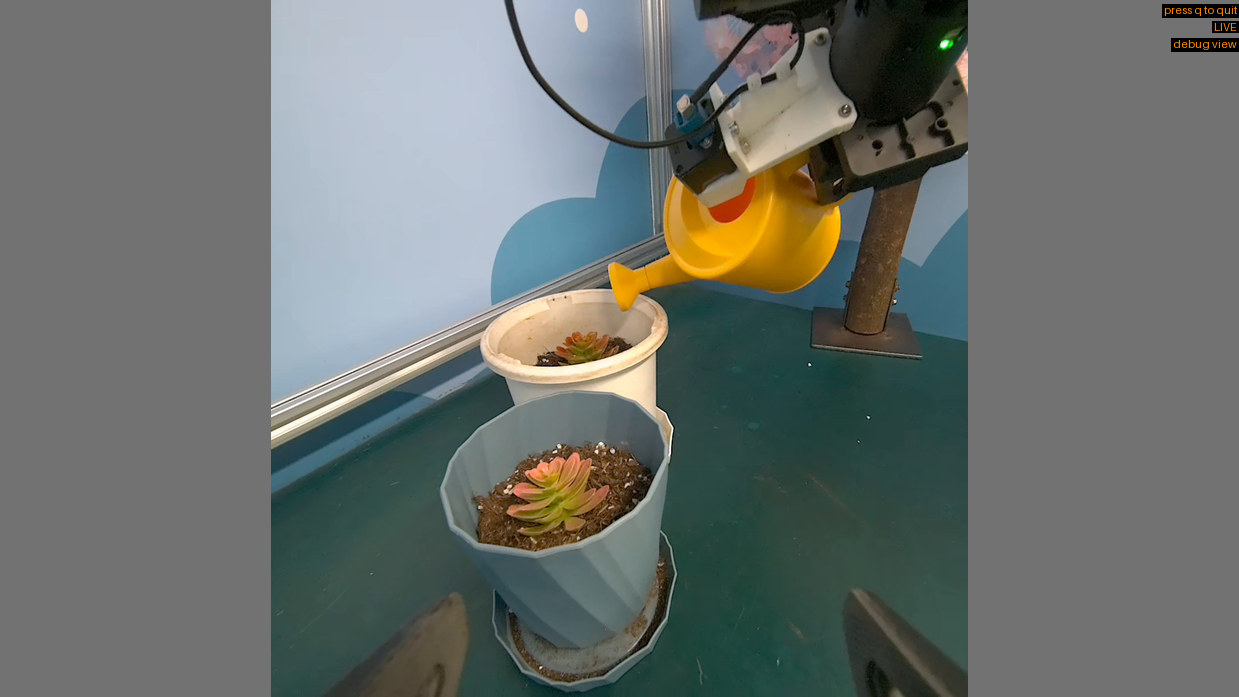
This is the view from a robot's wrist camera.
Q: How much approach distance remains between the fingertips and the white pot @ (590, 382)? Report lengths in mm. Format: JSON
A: {"answer_mm": 202}
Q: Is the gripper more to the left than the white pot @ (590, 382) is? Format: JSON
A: {"answer": false}
